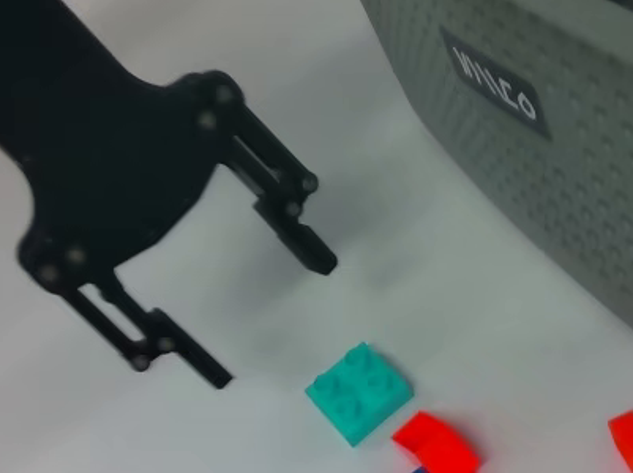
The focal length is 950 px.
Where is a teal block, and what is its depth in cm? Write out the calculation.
Position in the image: (359, 393)
Endpoints: (328, 418), (392, 364)
Span in the image = sqrt((392 - 328)^2 + (418 - 364)^2) = 84 px
Real span ≈ 3.2 cm
Distance from the camera = focal length * real span / span in the image = 950 * 3.2 / 84 = 36.2 cm
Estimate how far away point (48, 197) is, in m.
0.30
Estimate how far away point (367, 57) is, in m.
0.51
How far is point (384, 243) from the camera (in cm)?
42.2
